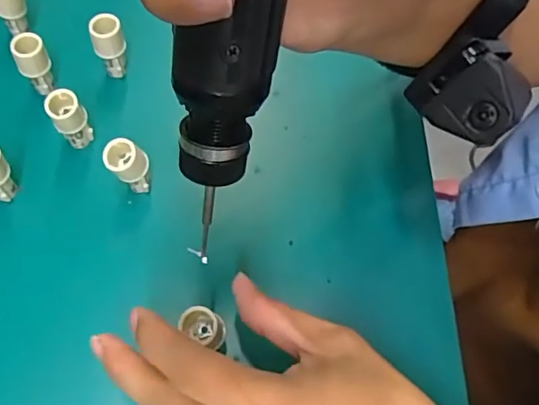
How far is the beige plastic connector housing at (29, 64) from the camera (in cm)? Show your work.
Opposite edges: (20, 33), (47, 95)
Real size ≈ 4.3 cm
Size in pixels = √((47 − 20)² + (95 − 33)²) = 68 px
Focal length ≈ 520 px
Depth = focal length × real size / size in pixels = 520 × 4.3 / 68 = 32.9 cm
